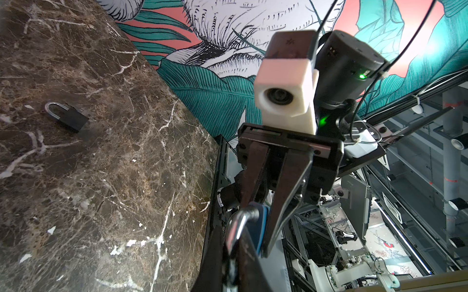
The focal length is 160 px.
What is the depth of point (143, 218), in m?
0.293
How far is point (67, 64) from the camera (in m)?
0.304
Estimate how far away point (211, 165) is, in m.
0.565
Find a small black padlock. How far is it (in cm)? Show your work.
Pixel: (73, 120)
Opposite edges: (59, 123), (70, 106)
Apparent size = √((70 − 59)² + (123 − 106)²) = 20 px
Actual size ≈ 3.0 cm
Depth = focal length × actual size ÷ apparent size = 160 × 3.0 ÷ 20 = 24.0 cm
